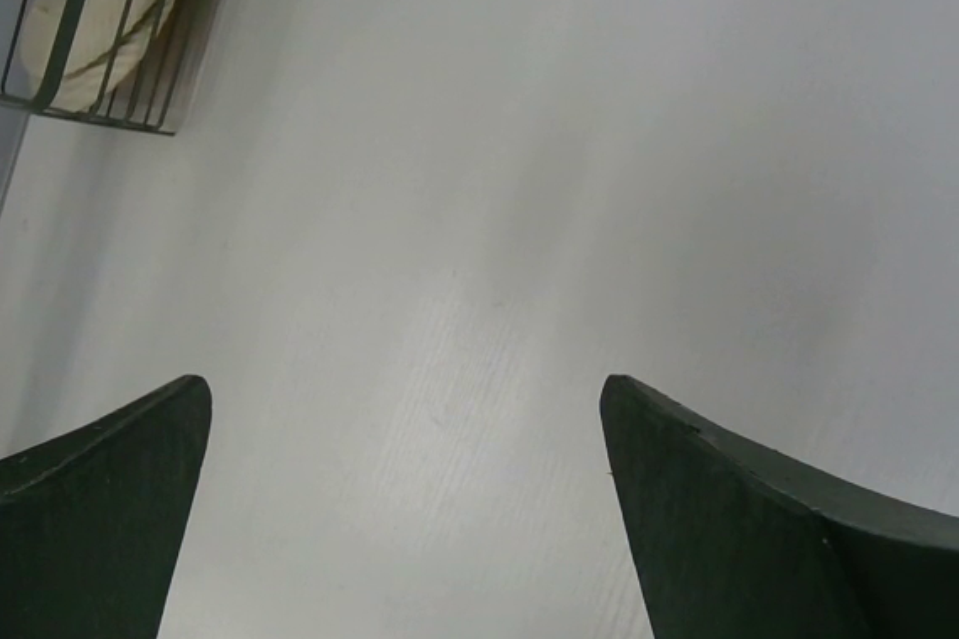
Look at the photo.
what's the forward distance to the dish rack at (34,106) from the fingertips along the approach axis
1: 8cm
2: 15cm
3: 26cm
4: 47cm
3
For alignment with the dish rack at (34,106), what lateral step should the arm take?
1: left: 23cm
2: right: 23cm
1
